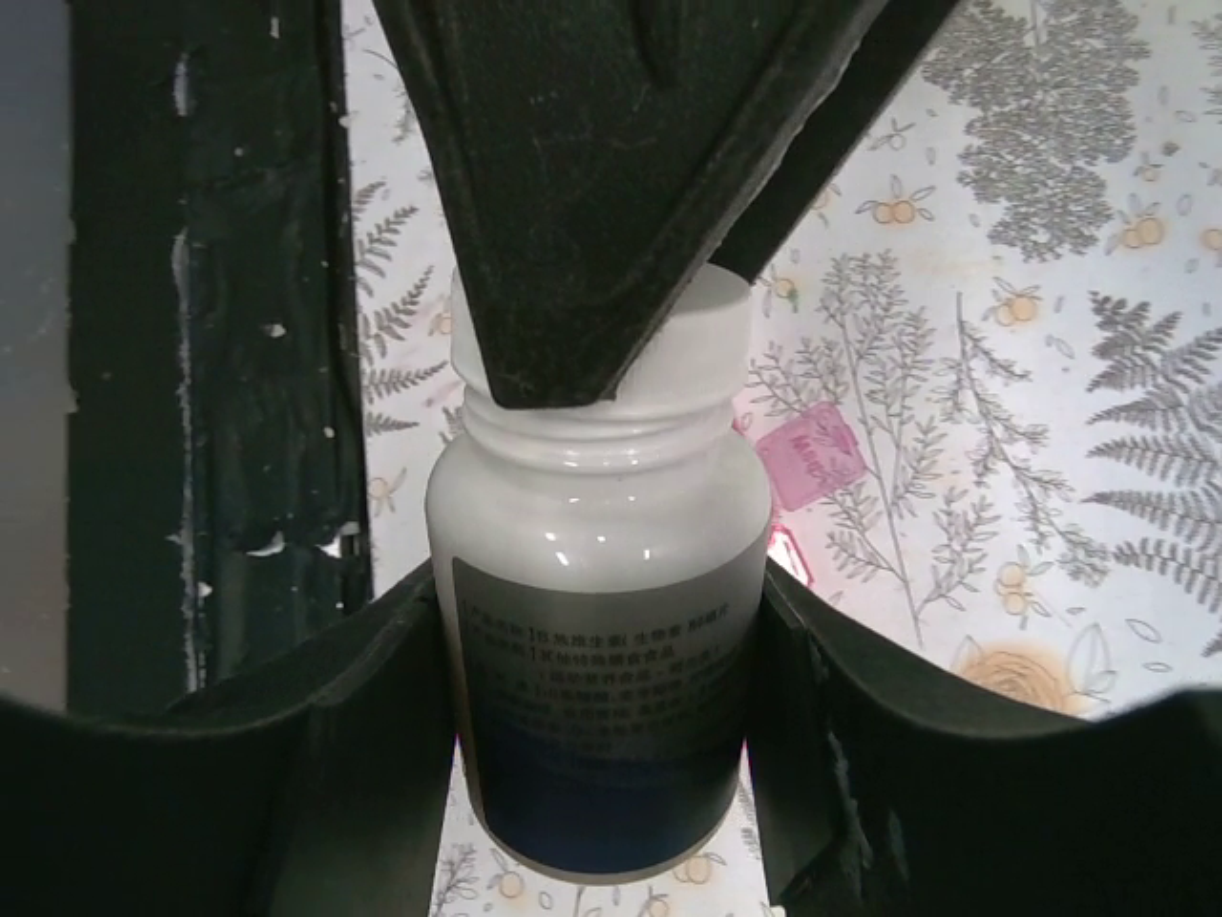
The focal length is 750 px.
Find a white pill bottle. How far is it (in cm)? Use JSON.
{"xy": [600, 530], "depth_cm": 9.1}
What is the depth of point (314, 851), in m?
0.068
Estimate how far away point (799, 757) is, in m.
0.097
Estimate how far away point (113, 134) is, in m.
0.343
